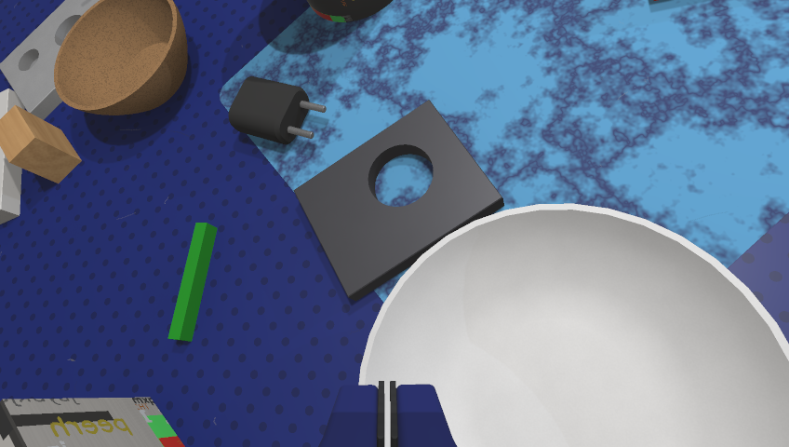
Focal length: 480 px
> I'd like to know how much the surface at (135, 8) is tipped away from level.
64 degrees
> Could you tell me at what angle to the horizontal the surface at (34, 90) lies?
0 degrees
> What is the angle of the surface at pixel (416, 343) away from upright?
52 degrees
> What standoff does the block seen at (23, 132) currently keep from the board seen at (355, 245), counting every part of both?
7.8 in
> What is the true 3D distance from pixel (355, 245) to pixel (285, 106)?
4.0 in
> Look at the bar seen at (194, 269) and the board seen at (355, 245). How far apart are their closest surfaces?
2.4 in
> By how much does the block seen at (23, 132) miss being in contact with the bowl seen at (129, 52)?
1.2 in
